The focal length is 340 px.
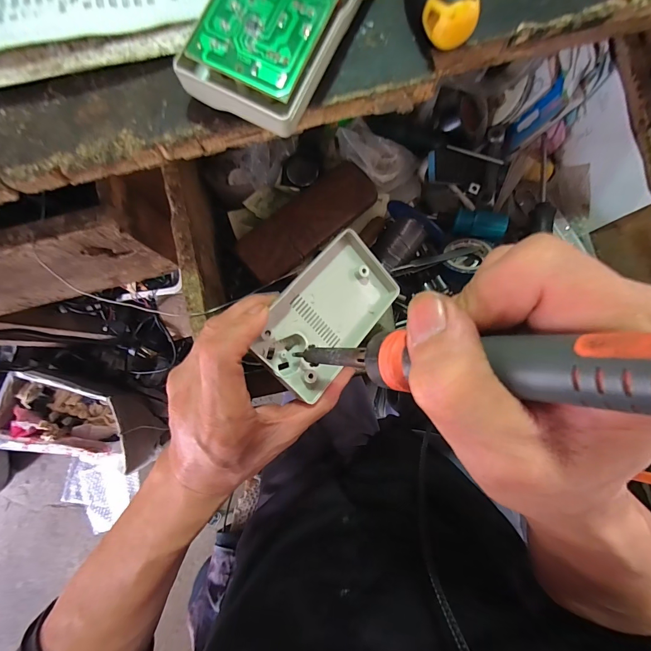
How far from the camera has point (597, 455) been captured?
0.331 feet

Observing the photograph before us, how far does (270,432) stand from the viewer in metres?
0.218

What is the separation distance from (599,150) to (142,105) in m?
0.374

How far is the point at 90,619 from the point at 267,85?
13.89 inches

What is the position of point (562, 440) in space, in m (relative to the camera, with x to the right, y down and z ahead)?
(0.072, 0.035, 0.104)

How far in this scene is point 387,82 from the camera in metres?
0.191

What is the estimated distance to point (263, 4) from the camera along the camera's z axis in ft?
0.553

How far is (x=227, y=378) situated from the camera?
0.581 feet

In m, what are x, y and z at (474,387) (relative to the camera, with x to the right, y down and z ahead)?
(0.042, 0.018, 0.096)

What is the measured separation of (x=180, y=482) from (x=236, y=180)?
0.264 metres

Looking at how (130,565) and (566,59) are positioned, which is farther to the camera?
(566,59)

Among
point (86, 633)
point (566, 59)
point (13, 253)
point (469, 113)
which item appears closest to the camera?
point (86, 633)

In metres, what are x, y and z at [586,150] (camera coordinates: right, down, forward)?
(0.247, -0.165, 0.329)

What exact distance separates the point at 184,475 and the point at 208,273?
0.529ft

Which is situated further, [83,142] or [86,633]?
[86,633]

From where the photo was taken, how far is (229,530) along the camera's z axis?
524 millimetres

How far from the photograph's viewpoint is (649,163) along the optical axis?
0.916ft

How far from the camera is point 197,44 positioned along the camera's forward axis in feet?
0.541

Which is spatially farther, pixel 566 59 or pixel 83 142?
pixel 566 59

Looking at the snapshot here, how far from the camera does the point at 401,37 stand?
194 millimetres

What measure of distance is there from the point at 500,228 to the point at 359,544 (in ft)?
1.050

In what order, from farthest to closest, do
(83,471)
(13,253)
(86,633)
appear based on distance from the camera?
(83,471) > (13,253) > (86,633)

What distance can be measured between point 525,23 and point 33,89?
0.276m
